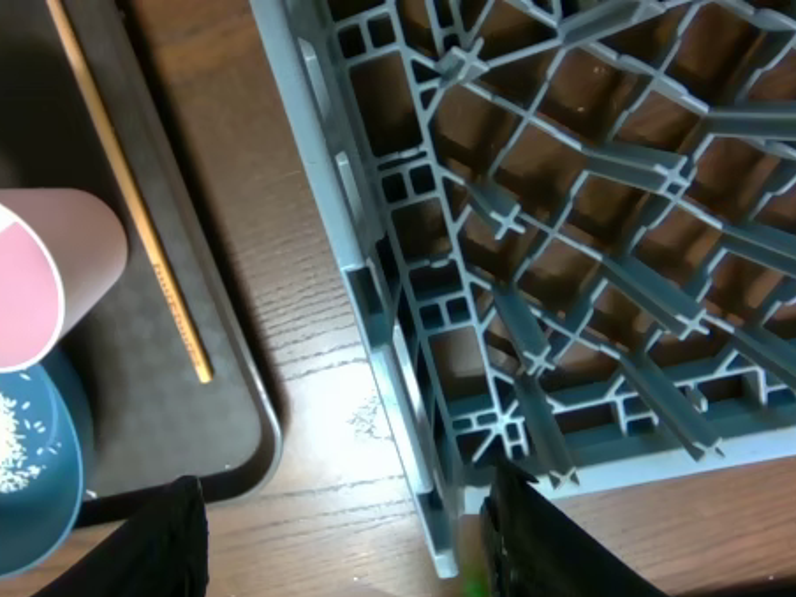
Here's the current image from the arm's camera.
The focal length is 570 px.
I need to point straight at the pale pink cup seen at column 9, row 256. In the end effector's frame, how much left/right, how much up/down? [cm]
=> left 16.6 cm, down 2.1 cm
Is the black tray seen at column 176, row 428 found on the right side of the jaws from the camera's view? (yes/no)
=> no
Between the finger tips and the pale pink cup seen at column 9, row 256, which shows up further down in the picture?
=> the finger tips
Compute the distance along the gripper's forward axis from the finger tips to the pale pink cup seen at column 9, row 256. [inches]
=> approximately 7.9 in
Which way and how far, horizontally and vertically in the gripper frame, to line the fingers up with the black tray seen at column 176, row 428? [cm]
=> left 9.7 cm, down 13.5 cm
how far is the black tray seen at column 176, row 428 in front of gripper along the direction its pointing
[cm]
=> approximately 21.3 cm
